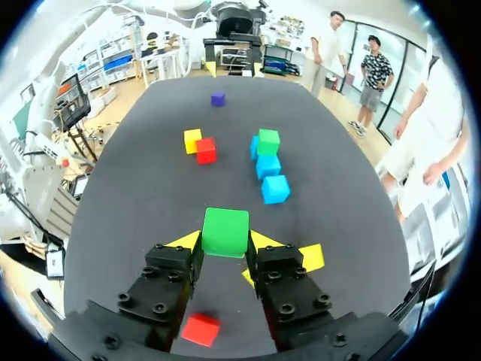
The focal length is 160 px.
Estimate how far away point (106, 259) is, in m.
0.150
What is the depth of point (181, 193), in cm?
23.0
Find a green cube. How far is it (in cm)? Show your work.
Pixel: (225, 229)
Edges: (201, 230), (248, 235)
Span in pixels = √((248 - 201)² + (235 - 230)²) = 47 px
Real span ≈ 2.9 cm
Distance = focal length × real span / span in pixels = 160 × 2.9 / 47 = 9.9 cm
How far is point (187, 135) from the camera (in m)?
0.268
